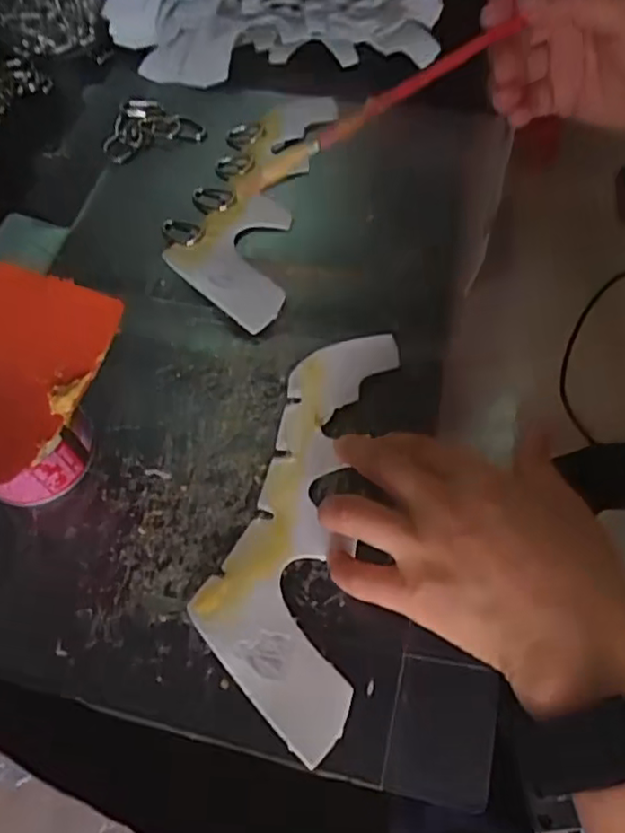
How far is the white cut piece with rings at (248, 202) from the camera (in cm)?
44.2
